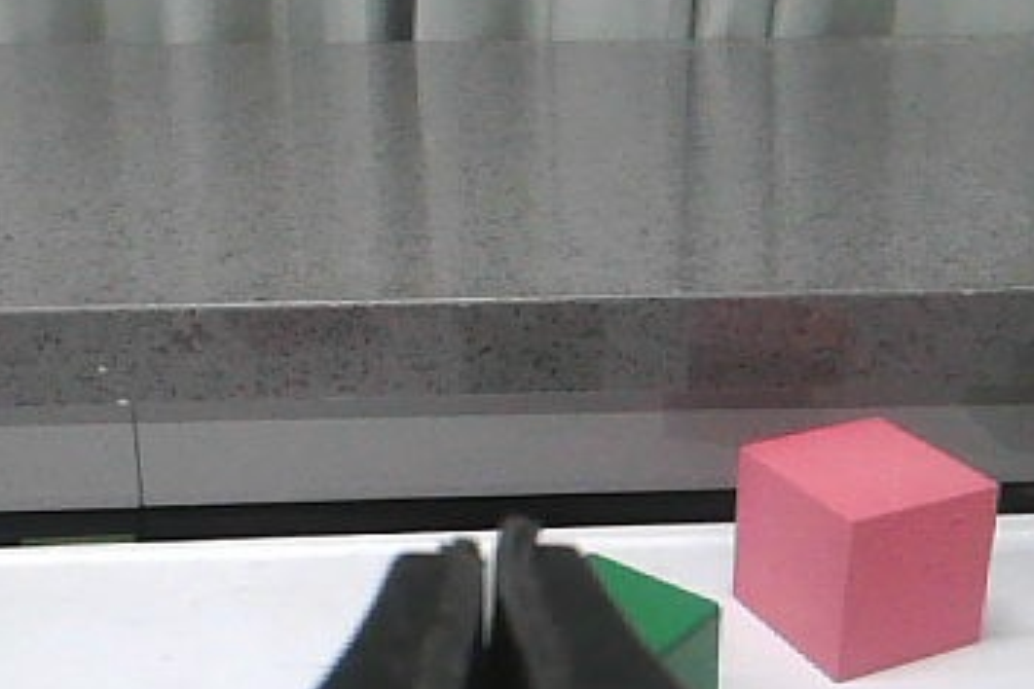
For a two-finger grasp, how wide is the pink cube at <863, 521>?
I'd put it at 3.2 inches.
